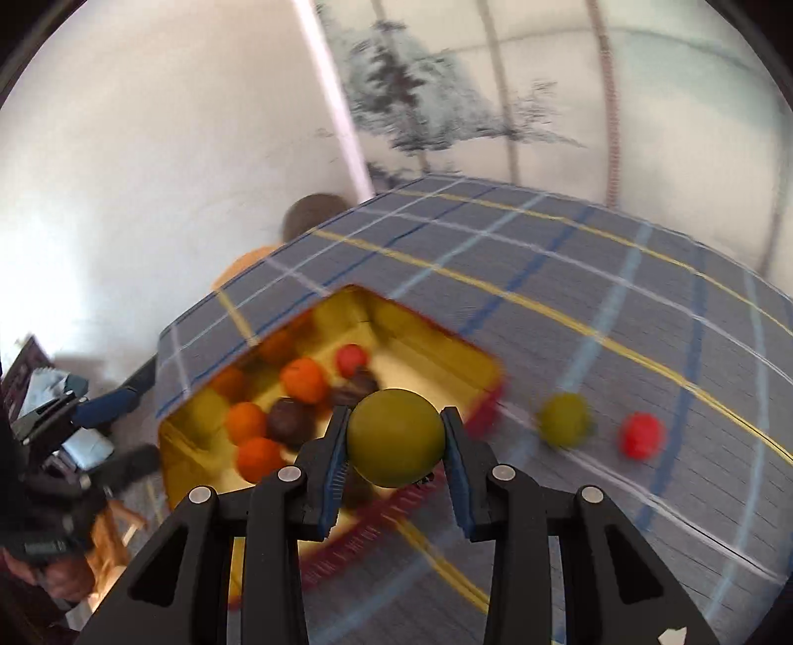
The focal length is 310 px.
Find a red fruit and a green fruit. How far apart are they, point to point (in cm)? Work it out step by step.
Red fruit: pixel (643, 430), depth: about 13.7 cm
Green fruit: pixel (395, 428), depth: about 9.9 cm
Gap in the image plane: about 15.8 cm
Depth gap = 13.7 - 9.9 = 3.8 cm
Distance = sqrt(gap in the image plane^2 + depth gap^2) = sqrt(15.8^2 + 3.8^2) = 16.3 cm
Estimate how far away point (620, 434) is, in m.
0.163
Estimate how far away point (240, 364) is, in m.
0.242
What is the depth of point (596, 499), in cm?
6.2
